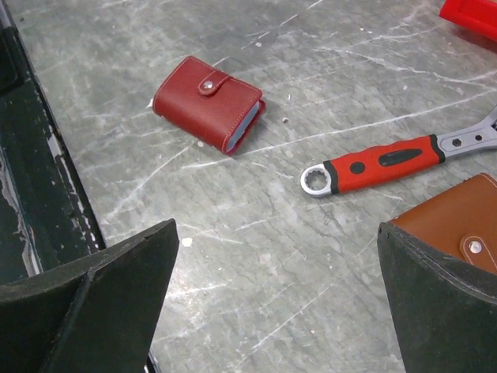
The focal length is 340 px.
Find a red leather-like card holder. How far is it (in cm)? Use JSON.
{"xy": [208, 103], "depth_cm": 35.0}
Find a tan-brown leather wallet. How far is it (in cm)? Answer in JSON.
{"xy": [469, 221], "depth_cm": 28.4}
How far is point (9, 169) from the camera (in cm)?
39.3
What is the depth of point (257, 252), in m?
0.322
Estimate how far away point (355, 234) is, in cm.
31.5
